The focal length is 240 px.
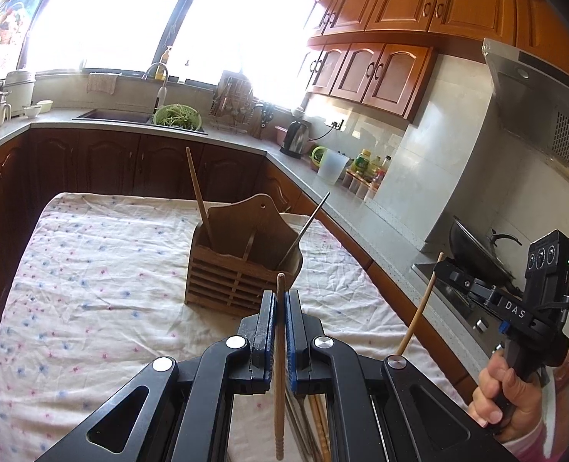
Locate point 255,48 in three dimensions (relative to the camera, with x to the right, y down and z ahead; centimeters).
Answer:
(-22.6, -150.8, 152.4)

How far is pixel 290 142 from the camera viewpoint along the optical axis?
1.423 m

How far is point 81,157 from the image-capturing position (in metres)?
0.849

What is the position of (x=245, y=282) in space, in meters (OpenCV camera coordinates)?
(-0.053, 0.071, 0.321)

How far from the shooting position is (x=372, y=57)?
0.997 metres

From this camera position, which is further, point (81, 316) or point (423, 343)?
point (423, 343)

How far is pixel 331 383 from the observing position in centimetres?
6.3

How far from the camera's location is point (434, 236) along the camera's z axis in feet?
2.739

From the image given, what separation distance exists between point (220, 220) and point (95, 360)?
26.8 centimetres

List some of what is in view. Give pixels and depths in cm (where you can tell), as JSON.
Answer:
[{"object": "windows", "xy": [127, 26]}, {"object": "utensils", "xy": [312, 431], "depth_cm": 23.0}, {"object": "bottle labels", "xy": [362, 163], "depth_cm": 134.0}]

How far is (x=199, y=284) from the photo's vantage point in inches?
12.66

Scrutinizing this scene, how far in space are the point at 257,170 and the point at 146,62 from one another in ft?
4.211

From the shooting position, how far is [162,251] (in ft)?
1.345

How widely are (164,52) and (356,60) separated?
1272 mm

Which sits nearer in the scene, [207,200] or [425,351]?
[425,351]

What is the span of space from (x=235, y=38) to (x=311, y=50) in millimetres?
611

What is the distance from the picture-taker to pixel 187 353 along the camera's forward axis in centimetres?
26.9

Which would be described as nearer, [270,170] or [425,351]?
[425,351]
